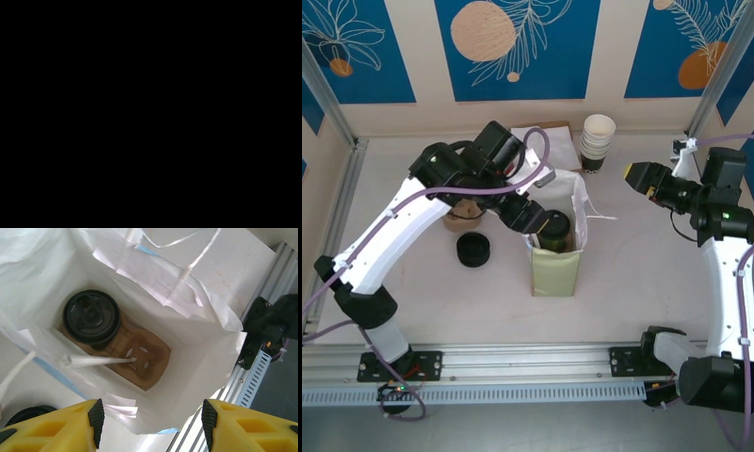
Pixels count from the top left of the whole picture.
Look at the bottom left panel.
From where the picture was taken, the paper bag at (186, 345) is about 0.304 m away.
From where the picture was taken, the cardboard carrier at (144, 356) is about 0.412 m away.
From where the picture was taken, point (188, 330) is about 0.252 m away.
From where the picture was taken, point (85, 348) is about 0.351 m away.
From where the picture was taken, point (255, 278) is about 0.511 m away.
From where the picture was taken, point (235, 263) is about 0.503 m away.
